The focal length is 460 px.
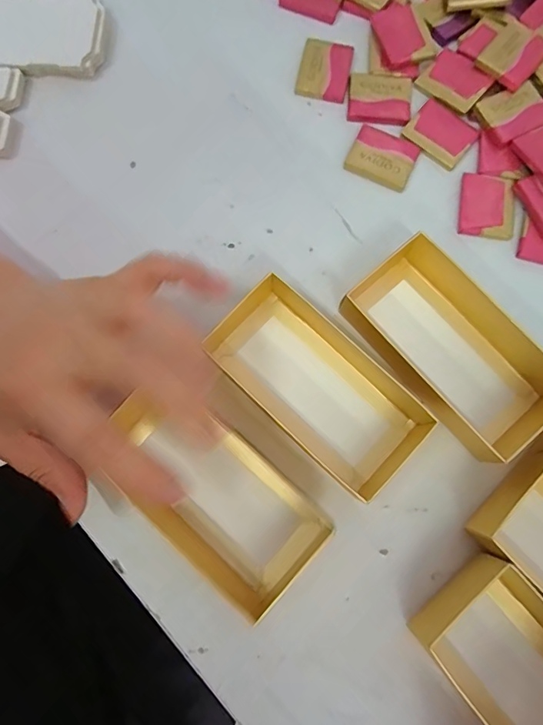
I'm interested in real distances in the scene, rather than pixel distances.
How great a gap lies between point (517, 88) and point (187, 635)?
37.0 cm

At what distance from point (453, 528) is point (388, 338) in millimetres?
109

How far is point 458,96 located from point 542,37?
0.202 ft

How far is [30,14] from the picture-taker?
11.62 inches

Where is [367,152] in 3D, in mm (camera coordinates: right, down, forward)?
(59, -128, 279)

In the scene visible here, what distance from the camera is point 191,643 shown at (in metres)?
0.233

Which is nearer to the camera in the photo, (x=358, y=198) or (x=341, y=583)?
(x=341, y=583)

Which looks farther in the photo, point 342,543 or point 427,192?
point 427,192

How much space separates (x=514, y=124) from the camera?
27.8cm

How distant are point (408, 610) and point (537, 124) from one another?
29.1cm

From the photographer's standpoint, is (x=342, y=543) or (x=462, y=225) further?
(x=462, y=225)

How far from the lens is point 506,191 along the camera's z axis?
0.276 m

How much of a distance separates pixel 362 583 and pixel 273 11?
359 mm

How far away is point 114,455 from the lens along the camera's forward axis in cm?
17.7

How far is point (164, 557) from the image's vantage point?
23.7 cm

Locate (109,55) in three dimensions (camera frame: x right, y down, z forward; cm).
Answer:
(-10.2, -19.3, 28.7)

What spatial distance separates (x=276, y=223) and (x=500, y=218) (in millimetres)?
134

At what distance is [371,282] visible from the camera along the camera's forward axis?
0.267 m

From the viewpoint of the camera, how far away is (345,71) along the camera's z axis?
0.954ft

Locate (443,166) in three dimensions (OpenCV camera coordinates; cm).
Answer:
(10.7, -12.1, 28.2)

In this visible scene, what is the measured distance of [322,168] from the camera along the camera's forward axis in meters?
0.282
